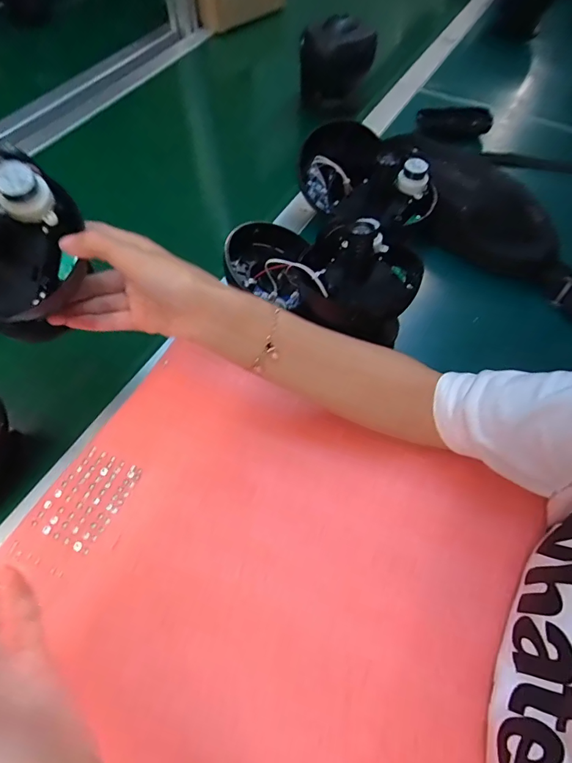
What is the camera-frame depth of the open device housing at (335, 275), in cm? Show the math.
Opposite edges: (238, 227), (410, 304)
Actual span across the view ≈ 18.9 cm
Span in the image = √((410 − 238)² + (304 − 227)²) = 188 px
Focal length ≈ 430 px
Depth = focal length × actual span ÷ span in the image = 430 × 18.9 ÷ 188 = 43.2 cm
